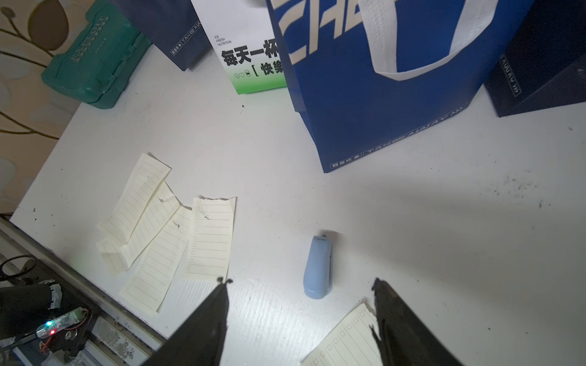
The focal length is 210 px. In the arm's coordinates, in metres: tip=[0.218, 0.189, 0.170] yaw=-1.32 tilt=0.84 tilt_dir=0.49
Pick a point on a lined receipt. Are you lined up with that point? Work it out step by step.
Lined receipt: pixel (210, 239)
Spot straight below the gripper: (333, 274)
Error right in the image ~ -0.176 m
Error up in the image ~ 0.039 m
Image right, in the arm's axes = (cos(yaw), sin(yaw)) = (cos(-1.32), sin(-1.32)) = (0.248, -0.969)
Image up, in the arm's axes = (-sin(yaw), cos(yaw)) = (0.969, 0.248)
Move = error right * image right + error up * image up = -0.176 * (0.248, -0.969) + 0.039 * (0.969, 0.248) = (-0.006, 0.180) m
Target = tip + move = (0.218, 0.189) + (-0.006, 0.180) = (0.212, 0.369) m
Distance to move = sqrt((-0.006)**2 + 0.180**2) = 0.180 m
Lined up (within 0.02 m)? 0.180 >= 0.02, so no
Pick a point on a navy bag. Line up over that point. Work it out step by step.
Navy bag: pixel (387, 65)
Spot straight below the gripper: (333, 274)
Error right in the image ~ 0.064 m
Error up in the image ~ 0.156 m
Image right, in the arm's axes = (cos(yaw), sin(yaw)) = (cos(-1.32), sin(-1.32)) = (0.248, -0.969)
Image up, in the arm's axes = (-sin(yaw), cos(yaw)) = (0.969, 0.248)
Move = error right * image right + error up * image up = 0.064 * (0.248, -0.969) + 0.156 * (0.969, 0.248) = (0.167, -0.023) m
Target = tip + move = (0.218, 0.189) + (0.167, -0.023) = (0.385, 0.166) m
Distance to move = sqrt(0.167**2 + (-0.023)**2) = 0.169 m
Already lined up (within 0.02 m)? 0.169 >= 0.02, so no
